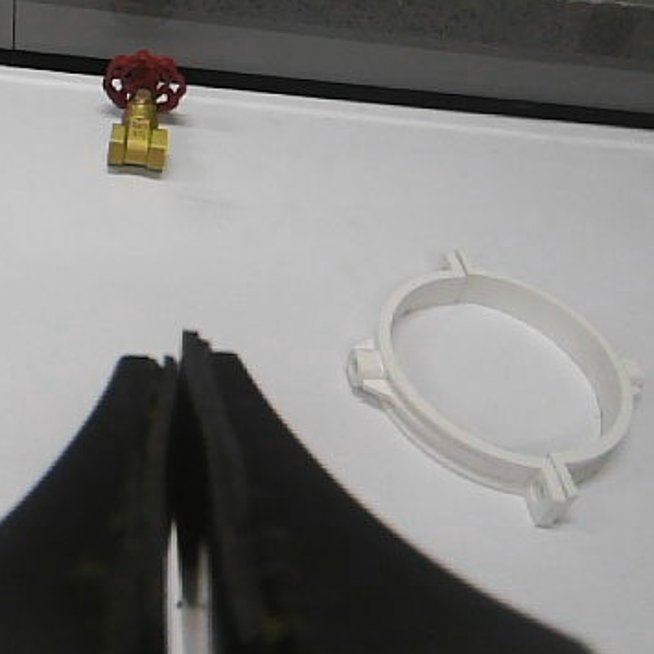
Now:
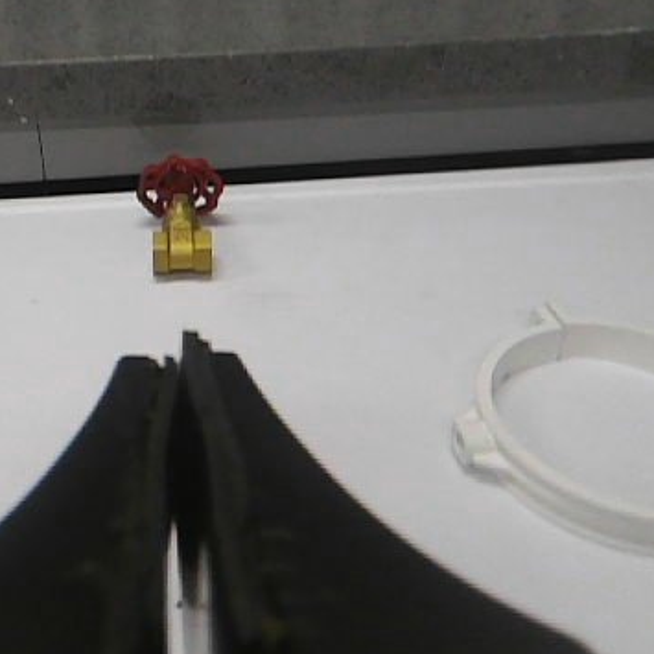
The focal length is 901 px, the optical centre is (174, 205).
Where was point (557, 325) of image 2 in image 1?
[462, 273]
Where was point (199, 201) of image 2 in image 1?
[161, 98]
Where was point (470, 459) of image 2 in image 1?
[360, 383]
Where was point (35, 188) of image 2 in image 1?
[3, 55]
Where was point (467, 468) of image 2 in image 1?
[355, 390]
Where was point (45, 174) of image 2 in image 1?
[14, 43]
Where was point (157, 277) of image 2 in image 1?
[110, 168]
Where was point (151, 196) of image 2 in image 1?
[116, 85]
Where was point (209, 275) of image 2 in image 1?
[159, 173]
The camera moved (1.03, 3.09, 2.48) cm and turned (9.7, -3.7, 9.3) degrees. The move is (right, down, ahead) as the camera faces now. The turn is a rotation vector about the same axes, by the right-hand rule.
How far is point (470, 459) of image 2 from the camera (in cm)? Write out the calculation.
In image 1: (360, 383)
Lens distortion: small
Without the rotation = (360, 383) rotated by (-9.7, 3.7, -9.3) degrees = (473, 512)
Parallax in y = 512 - 459 = 53 px
Pixels from centre = 512 - 205 = 307 px
Depth = (focal length · move down - pixels from centre · move ahead) / parallax = (901 · 3.09 - 307 · 2.48) / 53 = (2784.09 - 761.36) / 53 = 2022.73 / 53 = 38.2 cm
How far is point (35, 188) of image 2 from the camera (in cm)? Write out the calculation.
In image 1: (3, 55)
Lens distortion: small
Without the rotation = (3, 55) rotated by (-9.7, 3.7, -9.3) degrees = (55, 233)
Parallax in y = 233 - 188 = 45 px
Pixels from centre = 233 - 205 = 28 px
Depth = (focal length · move down - pixels from centre · move ahead) / parallax = (901 · 3.09 - 28 · 2.48) / 45 = (2784.09 - 69.44) / 45 = 2714.65 / 45 = 60.3 cm
